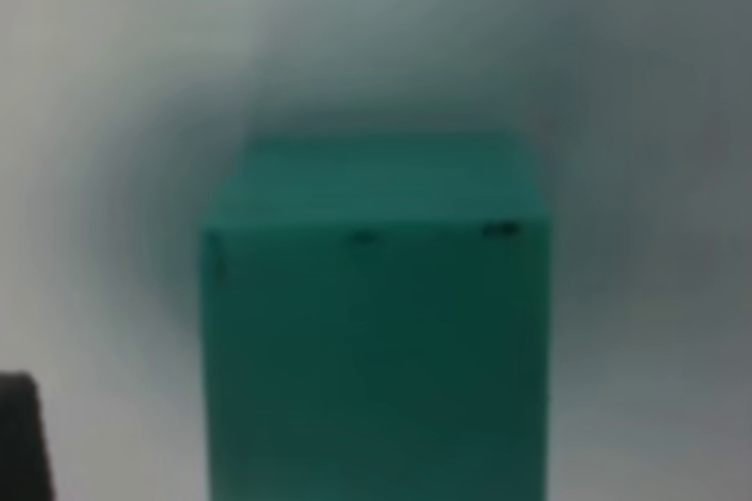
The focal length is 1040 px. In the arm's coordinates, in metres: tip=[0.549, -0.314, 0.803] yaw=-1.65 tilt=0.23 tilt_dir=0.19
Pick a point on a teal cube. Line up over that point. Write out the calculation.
Teal cube: pixel (377, 329)
Where the gripper would land: (384, 409)
Offset right in the picture ≈ -0.001 m
Offset up in the picture ≈ 0.012 m
Picture right, in the arm's axes = (cos(yaw), sin(yaw)) = (cos(-1.65), sin(-1.65)) = (-0.079, -0.997)
Picture up, in the arm's axes = (-sin(yaw), cos(yaw)) = (0.997, -0.079)
Move = offset right × picture right + offset up × picture up = -0.001 × (-0.079, -0.997) + 0.012 × (0.997, -0.079) = (0.012, 0.000) m
Target = tip + move = (0.549, -0.314) + (0.012, 0.000) = (0.561, -0.314) m
Distance to move = √(0.012² + 0.000²) = 0.012 m
Already lined up (within 0.02 m)? 0.012 < 0.02, so yes
